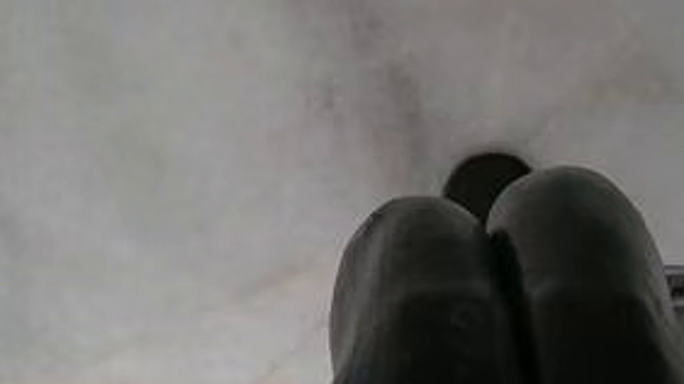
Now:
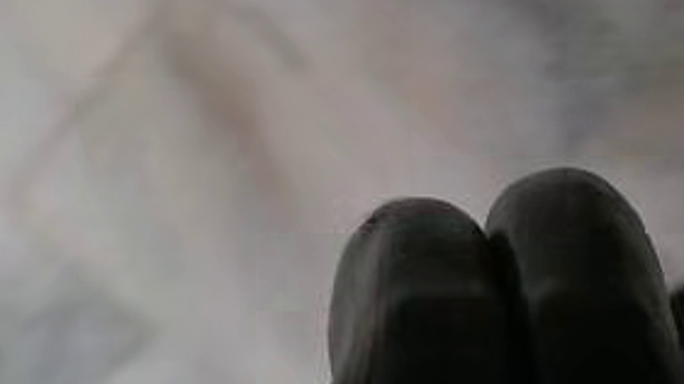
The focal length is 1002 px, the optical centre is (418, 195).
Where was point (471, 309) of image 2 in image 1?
on the gripper
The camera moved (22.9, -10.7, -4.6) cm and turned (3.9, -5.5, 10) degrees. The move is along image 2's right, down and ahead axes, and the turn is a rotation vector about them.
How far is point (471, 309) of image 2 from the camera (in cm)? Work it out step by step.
In image 1: it moves with the camera, so can't triangulate
Depth ~ 7.2 cm
